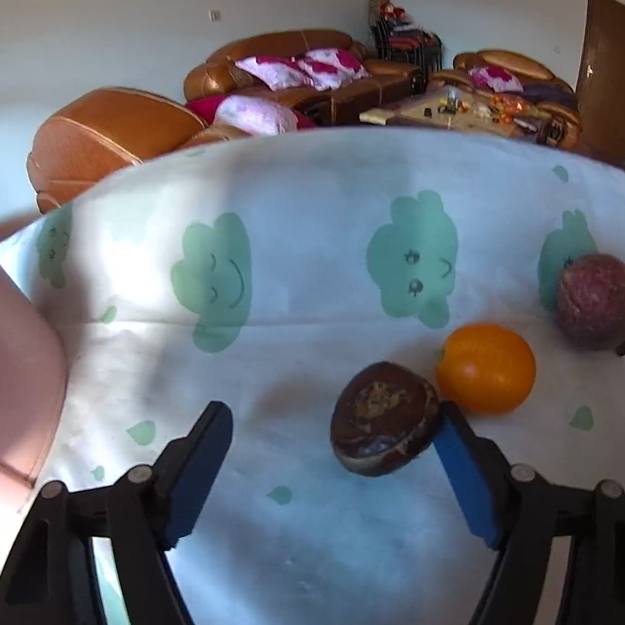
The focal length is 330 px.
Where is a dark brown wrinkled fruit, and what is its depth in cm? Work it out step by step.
Location: (384, 420)
Opposite edges: (345, 468), (419, 375)
Apparent size = √((419 - 345)² + (468 - 375)²) = 119 px
Real size ≈ 3.9 cm
Distance = focal length · real size / apparent size = 330 · 3.9 / 119 = 10.8 cm
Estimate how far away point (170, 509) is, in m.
0.06
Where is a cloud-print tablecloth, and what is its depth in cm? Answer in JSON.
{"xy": [286, 548], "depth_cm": 9.4}
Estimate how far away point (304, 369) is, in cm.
14.1
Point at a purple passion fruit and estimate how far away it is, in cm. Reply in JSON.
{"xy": [598, 302], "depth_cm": 11.5}
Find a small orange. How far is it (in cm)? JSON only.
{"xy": [486, 369], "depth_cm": 10.9}
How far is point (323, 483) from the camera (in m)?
0.11
